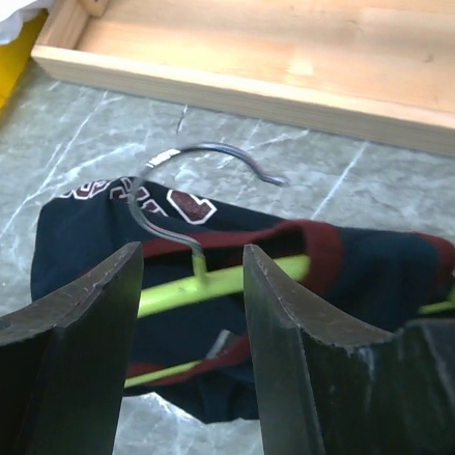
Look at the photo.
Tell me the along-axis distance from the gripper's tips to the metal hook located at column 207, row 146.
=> ~25.1 centimeters
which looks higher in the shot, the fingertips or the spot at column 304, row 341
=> the fingertips
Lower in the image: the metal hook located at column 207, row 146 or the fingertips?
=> the fingertips
